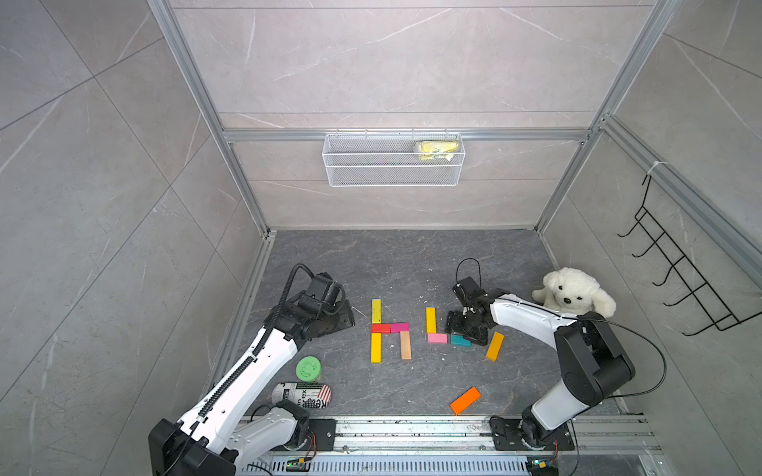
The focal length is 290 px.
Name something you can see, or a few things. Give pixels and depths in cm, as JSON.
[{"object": "red block", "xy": [376, 328], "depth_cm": 95.3}, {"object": "yellow block", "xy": [376, 338], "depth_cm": 90.7}, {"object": "yellow block tilted", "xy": [430, 311], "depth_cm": 97.4}, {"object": "tan wooden block", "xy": [405, 347], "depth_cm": 88.8}, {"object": "yellow block", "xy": [376, 304], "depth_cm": 99.3}, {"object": "orange block", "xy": [472, 395], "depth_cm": 81.0}]
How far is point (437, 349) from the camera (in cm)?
90.4
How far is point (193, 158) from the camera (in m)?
0.833
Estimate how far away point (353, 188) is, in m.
1.111
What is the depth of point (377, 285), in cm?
105.6
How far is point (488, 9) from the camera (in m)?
0.706
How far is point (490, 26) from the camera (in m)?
0.733
